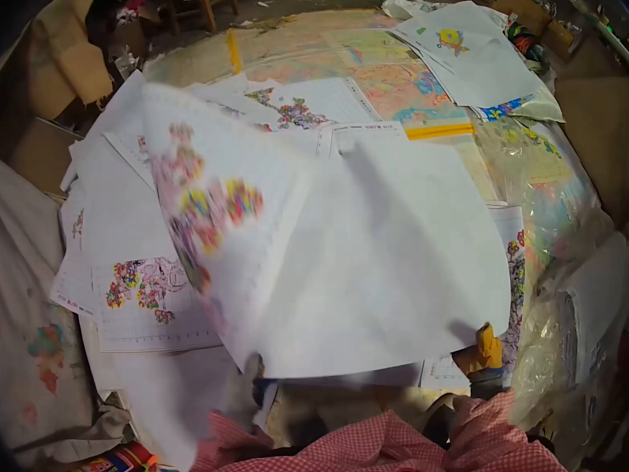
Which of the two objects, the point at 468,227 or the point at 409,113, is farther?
the point at 409,113

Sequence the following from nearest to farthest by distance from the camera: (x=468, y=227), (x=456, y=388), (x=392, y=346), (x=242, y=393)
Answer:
1. (x=242, y=393)
2. (x=392, y=346)
3. (x=468, y=227)
4. (x=456, y=388)

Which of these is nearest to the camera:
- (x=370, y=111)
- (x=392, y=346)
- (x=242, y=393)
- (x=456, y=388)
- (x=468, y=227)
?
(x=242, y=393)

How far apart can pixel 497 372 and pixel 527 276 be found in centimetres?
46.3

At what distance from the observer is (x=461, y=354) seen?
1.049 ft

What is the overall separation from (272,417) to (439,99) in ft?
3.673

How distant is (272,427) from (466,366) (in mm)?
445

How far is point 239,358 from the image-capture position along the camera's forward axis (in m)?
0.331

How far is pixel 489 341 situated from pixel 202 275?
42.3cm

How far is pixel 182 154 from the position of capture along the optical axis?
0.330 m

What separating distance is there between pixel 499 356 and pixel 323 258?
375 mm

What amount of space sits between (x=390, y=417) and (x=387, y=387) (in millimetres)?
179

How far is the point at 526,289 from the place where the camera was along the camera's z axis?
1.724 ft

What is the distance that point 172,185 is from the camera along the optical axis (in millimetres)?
325

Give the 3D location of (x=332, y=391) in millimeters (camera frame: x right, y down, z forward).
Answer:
(36, 343, 473)

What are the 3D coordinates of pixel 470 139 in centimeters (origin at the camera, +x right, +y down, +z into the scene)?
(52.3, -33.4, 67.4)

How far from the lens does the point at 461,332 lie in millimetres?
319

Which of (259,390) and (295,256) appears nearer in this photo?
(259,390)

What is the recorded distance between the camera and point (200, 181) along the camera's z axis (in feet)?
1.092

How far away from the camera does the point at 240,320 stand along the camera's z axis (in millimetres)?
326

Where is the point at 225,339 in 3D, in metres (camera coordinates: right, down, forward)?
(-0.133, 0.152, 0.328)

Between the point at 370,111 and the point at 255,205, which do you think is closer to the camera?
the point at 255,205

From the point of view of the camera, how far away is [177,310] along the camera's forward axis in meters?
0.465
